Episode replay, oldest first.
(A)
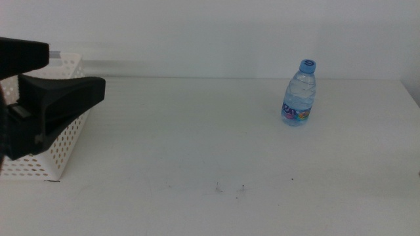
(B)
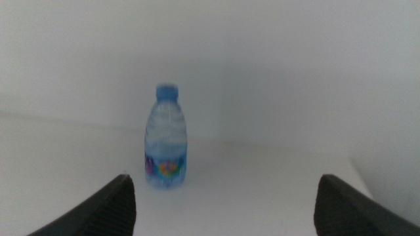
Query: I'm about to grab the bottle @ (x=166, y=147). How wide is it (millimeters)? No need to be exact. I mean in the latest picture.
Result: About 63 mm.
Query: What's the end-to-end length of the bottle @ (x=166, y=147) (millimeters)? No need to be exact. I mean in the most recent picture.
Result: About 162 mm.
